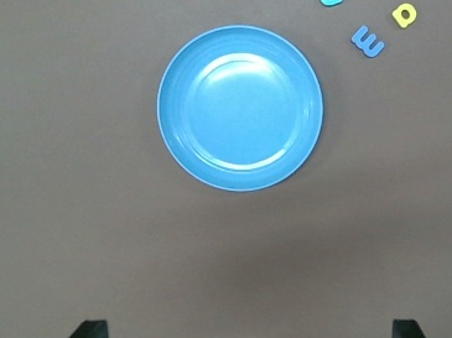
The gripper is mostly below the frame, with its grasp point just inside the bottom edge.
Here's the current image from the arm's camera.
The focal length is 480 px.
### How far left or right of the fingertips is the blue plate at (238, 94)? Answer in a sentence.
The left/right displacement of the blue plate relative to the tool tip is 44 millimetres left.

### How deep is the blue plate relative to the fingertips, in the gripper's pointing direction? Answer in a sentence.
The fingertips would draw even with the blue plate after a forward move of 433 millimetres.

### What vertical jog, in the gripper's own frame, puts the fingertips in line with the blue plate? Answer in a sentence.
Seen from the wrist camera, the blue plate sits off the gripper axis vertically, at 91 millimetres up.

